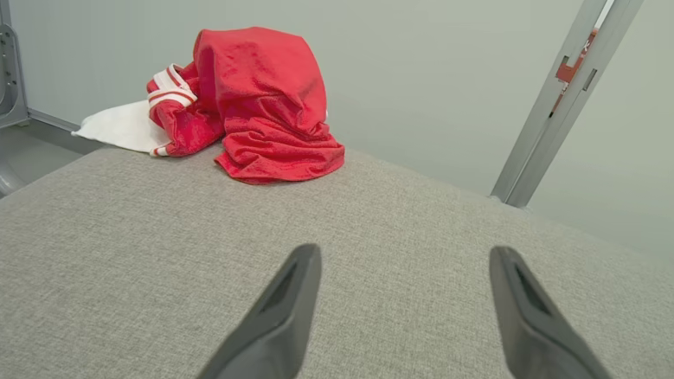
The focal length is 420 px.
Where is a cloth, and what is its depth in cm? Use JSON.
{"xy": [247, 93], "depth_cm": 35.6}
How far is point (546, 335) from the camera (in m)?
0.077
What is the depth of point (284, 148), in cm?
36.1
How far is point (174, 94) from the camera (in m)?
0.357
